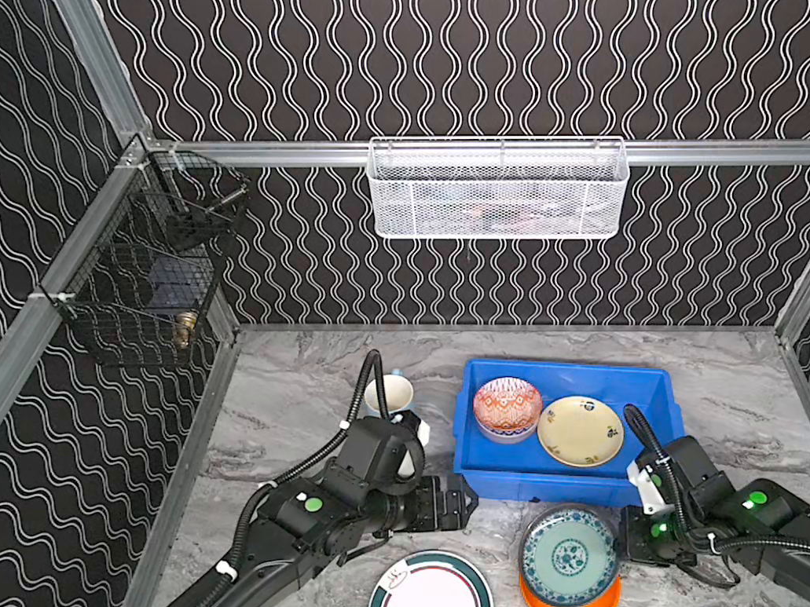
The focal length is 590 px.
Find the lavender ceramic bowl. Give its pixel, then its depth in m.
(497, 436), 0.978 m
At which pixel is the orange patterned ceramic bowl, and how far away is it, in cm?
(503, 405), 104.6 cm
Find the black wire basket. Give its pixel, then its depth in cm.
(151, 278), 92.4 cm
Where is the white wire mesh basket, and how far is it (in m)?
(522, 180), 0.608 m
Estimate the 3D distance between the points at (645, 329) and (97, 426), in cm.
101.7
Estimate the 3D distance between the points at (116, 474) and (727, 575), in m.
0.947
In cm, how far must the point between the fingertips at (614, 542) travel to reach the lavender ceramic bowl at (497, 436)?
26.4
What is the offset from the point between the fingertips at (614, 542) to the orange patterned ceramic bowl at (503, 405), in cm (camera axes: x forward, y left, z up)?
23.5, 14.2, 18.3
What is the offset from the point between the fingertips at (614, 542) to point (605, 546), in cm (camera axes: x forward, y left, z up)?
1.9, 0.9, -1.1
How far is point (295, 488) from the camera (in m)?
0.559
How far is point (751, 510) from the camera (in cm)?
56.2
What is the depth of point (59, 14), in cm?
78.0
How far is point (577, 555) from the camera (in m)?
0.833
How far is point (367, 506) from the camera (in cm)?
61.4
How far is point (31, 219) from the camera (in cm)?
71.9
